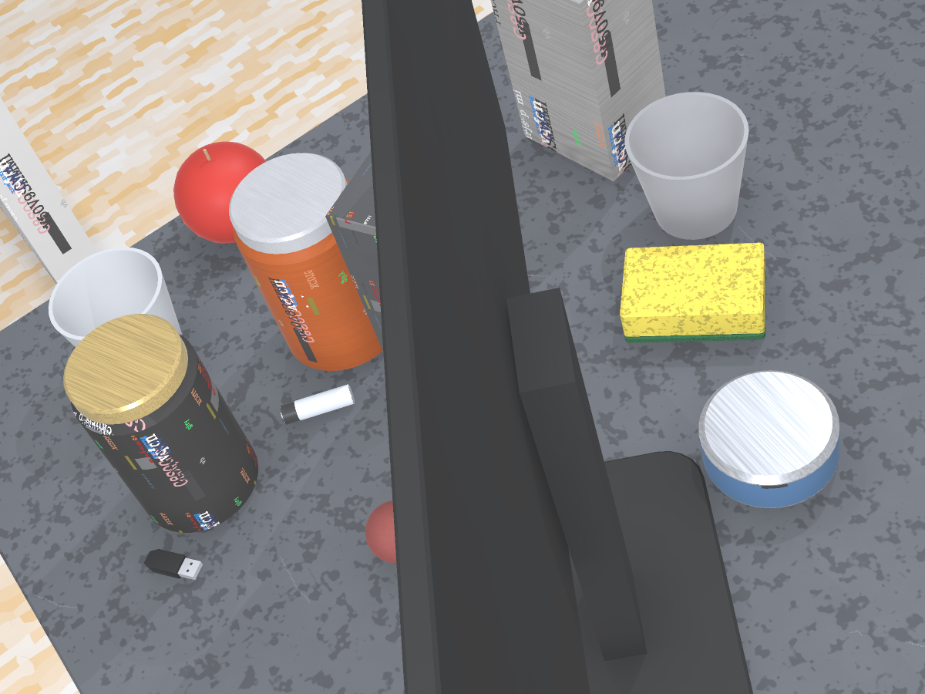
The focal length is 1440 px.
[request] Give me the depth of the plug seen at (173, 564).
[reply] 94.7 cm
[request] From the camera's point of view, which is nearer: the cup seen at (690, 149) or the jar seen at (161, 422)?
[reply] The jar
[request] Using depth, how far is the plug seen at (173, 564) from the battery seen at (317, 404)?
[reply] 14.6 cm
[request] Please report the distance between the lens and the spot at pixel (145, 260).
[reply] 103.0 cm
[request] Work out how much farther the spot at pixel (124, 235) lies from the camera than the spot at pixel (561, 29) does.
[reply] 135.9 cm
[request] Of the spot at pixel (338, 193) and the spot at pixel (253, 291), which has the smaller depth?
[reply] The spot at pixel (338, 193)
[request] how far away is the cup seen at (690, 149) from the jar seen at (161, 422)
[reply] 43.1 cm
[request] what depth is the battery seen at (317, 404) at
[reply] 99.7 cm
